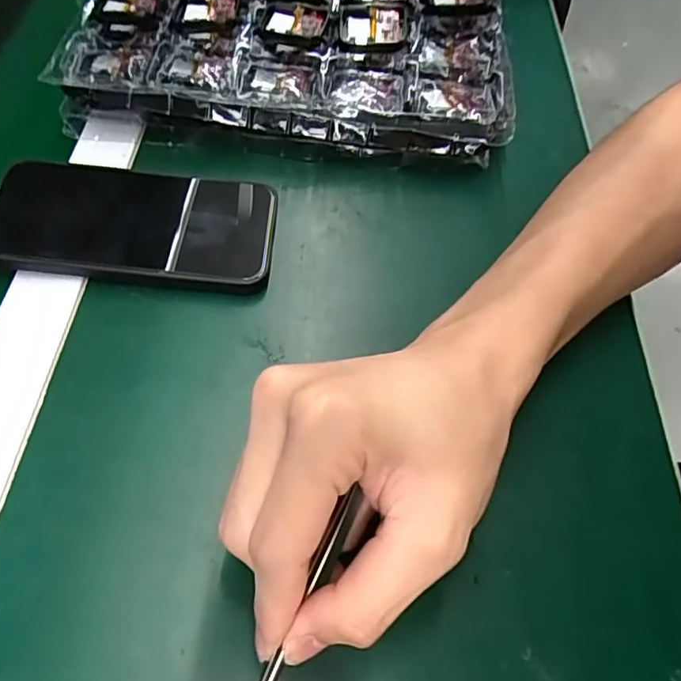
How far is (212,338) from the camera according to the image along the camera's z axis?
27.6 cm

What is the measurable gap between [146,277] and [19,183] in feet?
0.336

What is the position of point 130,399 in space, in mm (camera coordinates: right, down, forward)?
(-102, 28, 251)

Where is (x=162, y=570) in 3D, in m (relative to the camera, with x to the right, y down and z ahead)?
(-0.073, 0.095, 0.213)

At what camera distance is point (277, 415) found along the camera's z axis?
0.182 m

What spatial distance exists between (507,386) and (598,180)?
0.136 metres

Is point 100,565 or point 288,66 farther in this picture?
point 288,66

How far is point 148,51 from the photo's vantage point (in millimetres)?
353

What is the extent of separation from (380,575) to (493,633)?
0.073 meters

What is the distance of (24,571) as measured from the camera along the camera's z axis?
203mm

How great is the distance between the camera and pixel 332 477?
16.8cm

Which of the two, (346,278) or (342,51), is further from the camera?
(342,51)

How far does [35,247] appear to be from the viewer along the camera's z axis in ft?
0.917

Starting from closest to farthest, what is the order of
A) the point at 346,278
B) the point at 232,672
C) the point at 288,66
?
the point at 232,672 < the point at 346,278 < the point at 288,66

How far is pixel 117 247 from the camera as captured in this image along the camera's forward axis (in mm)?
286

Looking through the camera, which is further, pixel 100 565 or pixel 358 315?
pixel 358 315

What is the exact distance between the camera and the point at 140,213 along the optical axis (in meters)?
0.303

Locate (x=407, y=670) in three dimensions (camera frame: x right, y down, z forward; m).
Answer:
(0.025, 0.126, 0.206)

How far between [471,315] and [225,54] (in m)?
0.247

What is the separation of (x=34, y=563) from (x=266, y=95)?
28.5 cm

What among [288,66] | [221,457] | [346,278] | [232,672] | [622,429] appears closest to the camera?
[232,672]

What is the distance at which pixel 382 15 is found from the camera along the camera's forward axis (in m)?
0.367

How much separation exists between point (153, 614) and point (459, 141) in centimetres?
29.7
